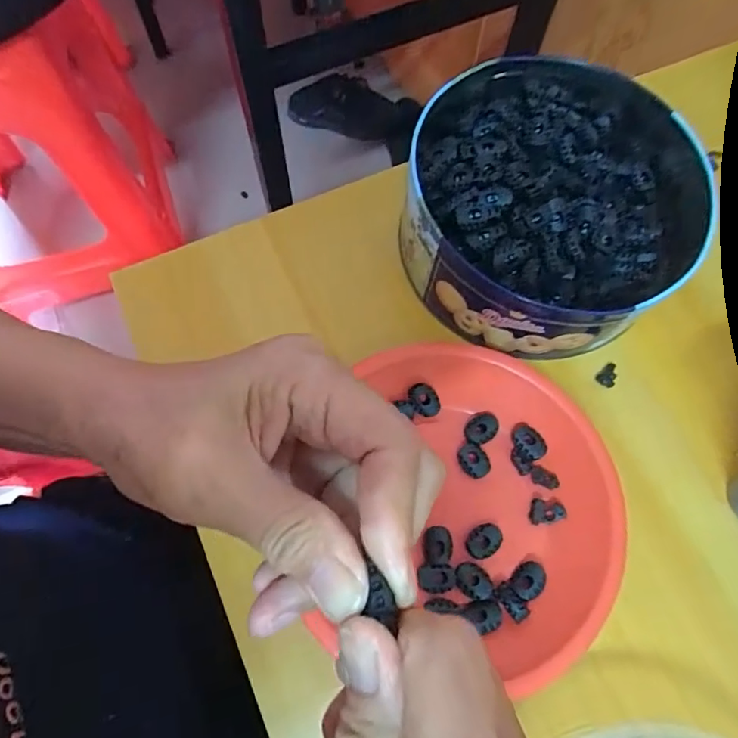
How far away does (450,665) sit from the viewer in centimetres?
13.1

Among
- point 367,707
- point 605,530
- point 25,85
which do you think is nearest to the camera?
point 367,707

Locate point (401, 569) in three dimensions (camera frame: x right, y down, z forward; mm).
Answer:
(9, 57, 149)

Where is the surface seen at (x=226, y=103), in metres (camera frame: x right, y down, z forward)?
(-0.365, -0.680, 1.344)

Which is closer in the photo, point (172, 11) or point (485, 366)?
point (485, 366)

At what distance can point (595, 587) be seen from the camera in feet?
0.962

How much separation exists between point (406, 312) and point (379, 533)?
31.0 centimetres

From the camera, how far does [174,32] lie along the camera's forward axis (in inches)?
48.86

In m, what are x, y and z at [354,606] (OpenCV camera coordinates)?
(-0.004, 0.066, 0.145)

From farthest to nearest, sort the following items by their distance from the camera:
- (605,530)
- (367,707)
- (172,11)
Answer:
(172,11), (605,530), (367,707)

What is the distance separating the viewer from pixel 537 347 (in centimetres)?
34.2

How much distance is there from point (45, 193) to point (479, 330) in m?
1.113

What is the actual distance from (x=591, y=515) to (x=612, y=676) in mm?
87

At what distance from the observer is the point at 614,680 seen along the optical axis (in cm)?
29.3

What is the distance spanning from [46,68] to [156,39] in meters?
0.814

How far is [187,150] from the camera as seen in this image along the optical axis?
105.5 cm

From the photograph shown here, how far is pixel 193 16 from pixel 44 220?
578 millimetres

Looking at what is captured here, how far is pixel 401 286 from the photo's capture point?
1.424 ft

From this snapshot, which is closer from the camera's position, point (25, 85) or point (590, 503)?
point (590, 503)

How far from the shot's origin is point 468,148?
0.358 m

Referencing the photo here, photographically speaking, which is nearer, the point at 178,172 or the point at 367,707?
the point at 367,707

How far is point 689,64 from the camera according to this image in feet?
1.506

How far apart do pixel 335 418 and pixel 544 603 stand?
21.3cm
